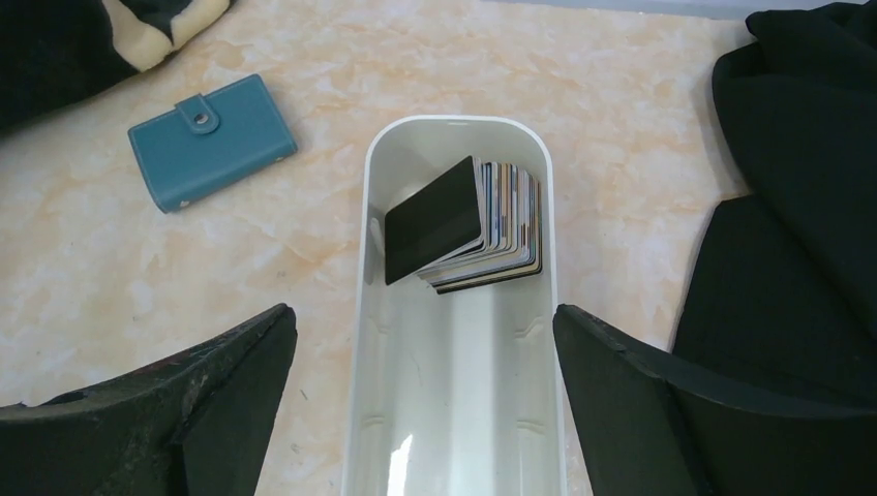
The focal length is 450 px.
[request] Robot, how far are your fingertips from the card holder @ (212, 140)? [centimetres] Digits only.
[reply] 25.5
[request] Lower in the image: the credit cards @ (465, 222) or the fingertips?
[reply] the fingertips
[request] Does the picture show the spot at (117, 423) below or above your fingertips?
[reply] below
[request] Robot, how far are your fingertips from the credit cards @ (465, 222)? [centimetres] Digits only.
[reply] 11.2
